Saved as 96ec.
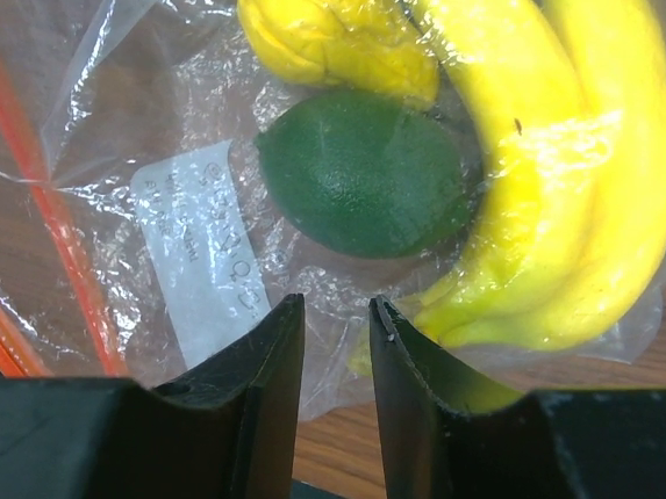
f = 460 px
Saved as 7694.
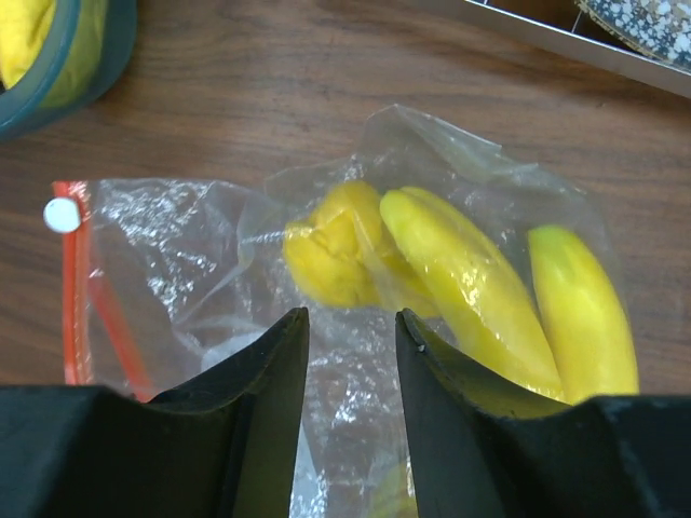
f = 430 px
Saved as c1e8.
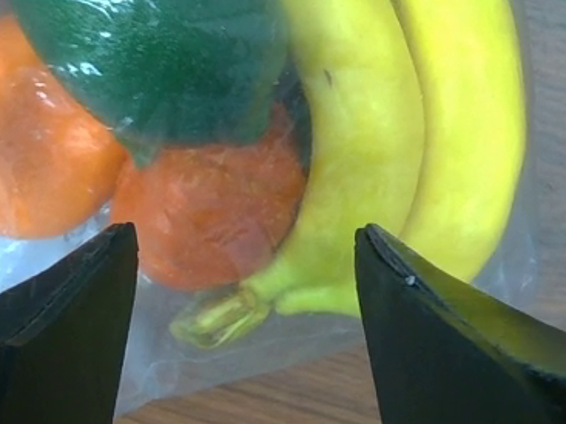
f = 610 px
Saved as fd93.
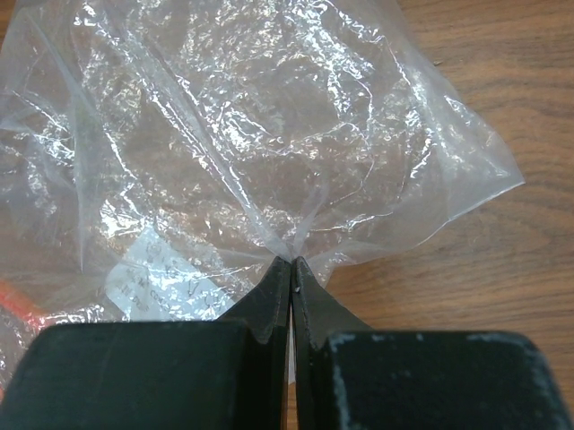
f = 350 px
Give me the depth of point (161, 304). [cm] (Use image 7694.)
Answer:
27.6 centimeters.
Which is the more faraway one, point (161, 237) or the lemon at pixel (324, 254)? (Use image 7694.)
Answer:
The farther one is point (161, 237).
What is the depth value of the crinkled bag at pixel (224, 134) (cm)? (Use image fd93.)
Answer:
Close to 19.6 centimeters.
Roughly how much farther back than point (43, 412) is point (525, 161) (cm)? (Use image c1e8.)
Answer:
Something like 16.0 centimeters.
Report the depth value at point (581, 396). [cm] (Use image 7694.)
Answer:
Point (581, 396) sits about 17.6 centimeters away.
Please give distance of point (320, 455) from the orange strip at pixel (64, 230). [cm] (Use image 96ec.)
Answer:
Around 19.7 centimeters, point to point.
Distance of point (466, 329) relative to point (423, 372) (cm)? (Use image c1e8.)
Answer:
They're about 1.2 centimeters apart.
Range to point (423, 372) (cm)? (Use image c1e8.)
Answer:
Its depth is about 9.4 centimeters.
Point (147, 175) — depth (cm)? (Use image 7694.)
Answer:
Roughly 26.5 centimeters from the viewpoint.
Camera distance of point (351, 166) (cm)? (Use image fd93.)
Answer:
19.2 centimeters, roughly.
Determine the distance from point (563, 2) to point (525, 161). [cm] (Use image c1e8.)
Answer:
It's about 6.2 centimeters.
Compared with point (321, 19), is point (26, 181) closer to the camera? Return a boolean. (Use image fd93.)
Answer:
false
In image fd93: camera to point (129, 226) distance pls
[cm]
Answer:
Around 21.0 centimeters.
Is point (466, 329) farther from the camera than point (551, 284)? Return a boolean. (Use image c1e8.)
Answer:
false
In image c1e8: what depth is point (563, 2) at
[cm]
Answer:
About 22.6 centimeters from the camera.
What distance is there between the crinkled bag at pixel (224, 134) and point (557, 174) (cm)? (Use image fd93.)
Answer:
Around 18.4 centimeters, point to point.
